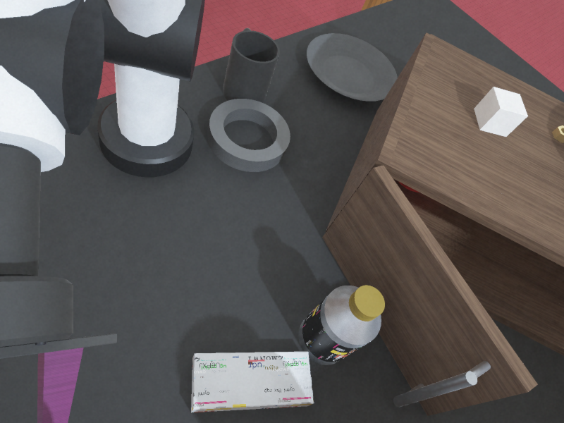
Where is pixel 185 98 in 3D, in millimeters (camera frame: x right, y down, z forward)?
(-140, -165, 622)

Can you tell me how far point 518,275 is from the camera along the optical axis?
0.598 m

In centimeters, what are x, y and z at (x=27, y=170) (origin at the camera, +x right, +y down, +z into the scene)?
(-14.2, -2.3, 23.9)

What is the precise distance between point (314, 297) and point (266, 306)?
0.061 metres

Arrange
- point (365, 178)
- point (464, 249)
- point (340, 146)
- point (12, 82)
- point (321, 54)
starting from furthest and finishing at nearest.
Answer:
point (321, 54), point (340, 146), point (464, 249), point (365, 178), point (12, 82)

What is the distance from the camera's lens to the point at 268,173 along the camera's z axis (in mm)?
590

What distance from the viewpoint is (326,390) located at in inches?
17.95

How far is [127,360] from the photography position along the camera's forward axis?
41.9cm

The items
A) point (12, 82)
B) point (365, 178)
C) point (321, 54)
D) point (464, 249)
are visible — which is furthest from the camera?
point (321, 54)

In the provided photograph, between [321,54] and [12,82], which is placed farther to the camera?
[321,54]

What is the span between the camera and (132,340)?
0.430 m

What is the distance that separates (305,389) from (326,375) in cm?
4.2

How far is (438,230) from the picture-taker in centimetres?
60.2

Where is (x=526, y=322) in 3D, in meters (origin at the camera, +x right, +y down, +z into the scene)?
(0.321, 0.146, 0.559)

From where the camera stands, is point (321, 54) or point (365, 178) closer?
point (365, 178)

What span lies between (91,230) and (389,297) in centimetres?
34.0

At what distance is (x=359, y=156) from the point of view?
24.74 inches

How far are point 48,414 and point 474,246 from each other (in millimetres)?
549

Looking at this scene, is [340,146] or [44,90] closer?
[44,90]

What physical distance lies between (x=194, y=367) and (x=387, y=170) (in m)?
0.273

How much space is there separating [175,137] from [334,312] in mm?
294

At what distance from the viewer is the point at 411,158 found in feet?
1.488

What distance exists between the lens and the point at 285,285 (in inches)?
19.97
